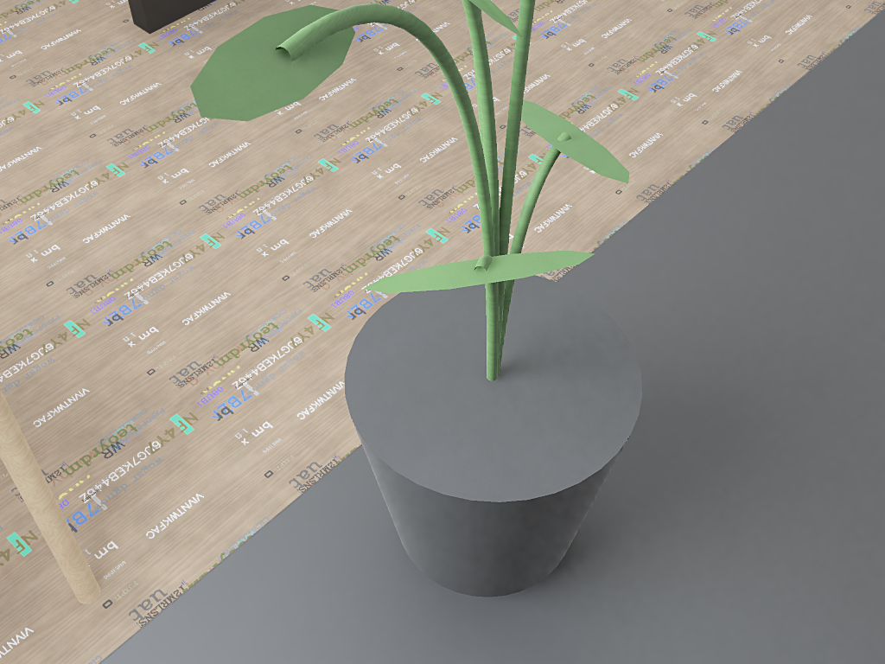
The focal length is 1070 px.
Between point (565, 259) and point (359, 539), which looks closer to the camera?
point (565, 259)

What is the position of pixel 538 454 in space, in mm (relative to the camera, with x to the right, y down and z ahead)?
(35, 45, 391)

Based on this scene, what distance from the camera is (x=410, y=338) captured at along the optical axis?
0.43 meters

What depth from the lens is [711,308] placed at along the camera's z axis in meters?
0.58

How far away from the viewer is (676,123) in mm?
1866

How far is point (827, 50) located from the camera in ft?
6.59

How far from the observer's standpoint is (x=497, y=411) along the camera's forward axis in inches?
15.88

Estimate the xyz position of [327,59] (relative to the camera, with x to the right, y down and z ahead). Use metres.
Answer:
(-0.023, -0.055, 0.215)

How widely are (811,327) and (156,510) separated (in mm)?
984

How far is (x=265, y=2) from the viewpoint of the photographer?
2.12m

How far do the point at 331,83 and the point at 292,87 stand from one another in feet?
5.90

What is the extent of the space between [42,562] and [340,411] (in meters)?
0.42

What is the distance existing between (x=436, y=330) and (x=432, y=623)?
0.421 ft

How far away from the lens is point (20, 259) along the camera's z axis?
5.395ft

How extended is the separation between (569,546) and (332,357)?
1065 millimetres

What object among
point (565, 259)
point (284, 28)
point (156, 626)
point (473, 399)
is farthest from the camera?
point (156, 626)

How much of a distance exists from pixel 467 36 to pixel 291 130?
1.374 ft

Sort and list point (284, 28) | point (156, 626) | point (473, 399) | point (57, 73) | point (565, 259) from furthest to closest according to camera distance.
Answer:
point (57, 73)
point (156, 626)
point (473, 399)
point (565, 259)
point (284, 28)

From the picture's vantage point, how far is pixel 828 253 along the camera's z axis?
0.61 metres

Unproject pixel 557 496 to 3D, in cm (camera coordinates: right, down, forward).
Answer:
(4.1, 5.9, 38.4)

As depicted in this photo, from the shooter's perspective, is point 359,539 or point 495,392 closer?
point 495,392

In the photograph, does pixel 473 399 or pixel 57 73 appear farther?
pixel 57 73

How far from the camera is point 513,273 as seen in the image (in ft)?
1.09
